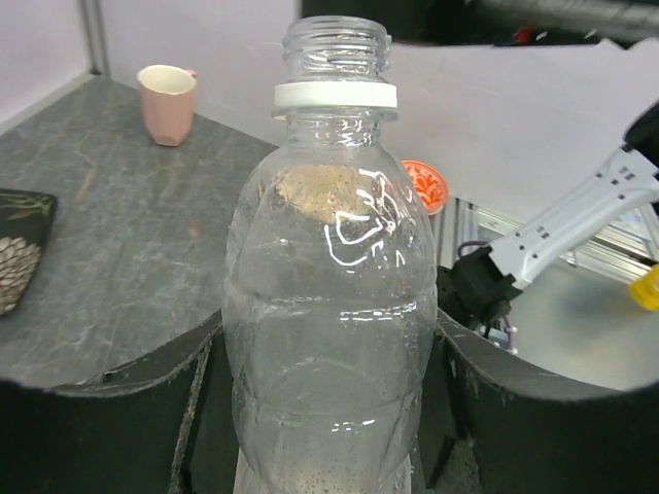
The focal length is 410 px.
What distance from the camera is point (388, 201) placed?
92 mm

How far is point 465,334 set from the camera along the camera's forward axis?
0.101 meters

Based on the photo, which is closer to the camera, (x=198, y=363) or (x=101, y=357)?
(x=198, y=363)

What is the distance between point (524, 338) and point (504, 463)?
65.6 cm

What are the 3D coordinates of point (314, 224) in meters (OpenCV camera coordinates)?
(-0.004, -0.005, 0.086)

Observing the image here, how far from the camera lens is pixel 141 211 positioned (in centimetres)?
59.6

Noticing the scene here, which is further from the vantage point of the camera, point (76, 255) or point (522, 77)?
point (522, 77)

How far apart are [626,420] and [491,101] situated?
735 mm

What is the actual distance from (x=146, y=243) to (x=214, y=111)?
36.4cm

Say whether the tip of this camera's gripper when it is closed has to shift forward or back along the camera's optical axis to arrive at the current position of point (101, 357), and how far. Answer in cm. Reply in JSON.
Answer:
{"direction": "forward", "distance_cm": 30.5}

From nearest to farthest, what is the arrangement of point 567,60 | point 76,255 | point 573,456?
point 573,456 < point 76,255 < point 567,60

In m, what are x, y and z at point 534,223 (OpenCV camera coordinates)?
(0.242, -0.030, 0.488)

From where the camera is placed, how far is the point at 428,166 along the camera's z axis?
73.0cm

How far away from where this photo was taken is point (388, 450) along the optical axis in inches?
3.81

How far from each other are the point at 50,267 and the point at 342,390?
0.550 m

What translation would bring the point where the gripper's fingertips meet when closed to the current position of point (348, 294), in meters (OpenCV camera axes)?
(0.004, -0.009, -0.064)

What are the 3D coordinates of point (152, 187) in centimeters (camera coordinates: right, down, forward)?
(-28.7, -9.5, 63.1)

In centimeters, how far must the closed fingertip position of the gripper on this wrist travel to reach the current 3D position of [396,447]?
6.2

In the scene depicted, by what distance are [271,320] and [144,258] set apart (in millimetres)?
523

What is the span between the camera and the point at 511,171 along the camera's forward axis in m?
0.767

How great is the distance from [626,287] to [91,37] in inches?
45.28

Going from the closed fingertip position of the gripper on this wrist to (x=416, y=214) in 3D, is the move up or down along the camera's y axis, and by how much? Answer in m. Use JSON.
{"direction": "up", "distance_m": 0.027}

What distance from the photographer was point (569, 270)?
787mm

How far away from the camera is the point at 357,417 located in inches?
3.56

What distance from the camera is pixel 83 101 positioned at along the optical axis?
709mm

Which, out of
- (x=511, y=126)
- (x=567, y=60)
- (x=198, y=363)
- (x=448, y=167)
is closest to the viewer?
(x=198, y=363)

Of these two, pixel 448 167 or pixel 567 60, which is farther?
pixel 448 167
